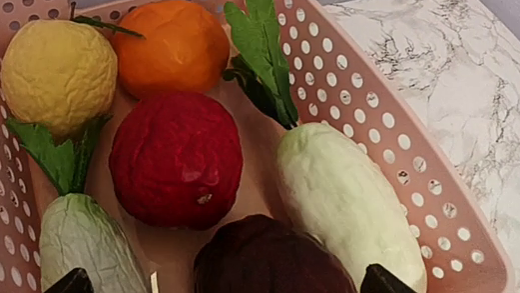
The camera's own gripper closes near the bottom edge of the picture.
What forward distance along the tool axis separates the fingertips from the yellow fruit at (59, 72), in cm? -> 9.2 cm.
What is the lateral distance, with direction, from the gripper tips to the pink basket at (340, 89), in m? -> Right by 0.070 m.
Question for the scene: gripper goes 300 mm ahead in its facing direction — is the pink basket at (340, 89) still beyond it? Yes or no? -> No.
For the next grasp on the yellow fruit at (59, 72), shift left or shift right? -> Left.
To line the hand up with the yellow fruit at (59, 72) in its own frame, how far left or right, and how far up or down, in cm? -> Left by 8.7 cm, up by 4.0 cm.
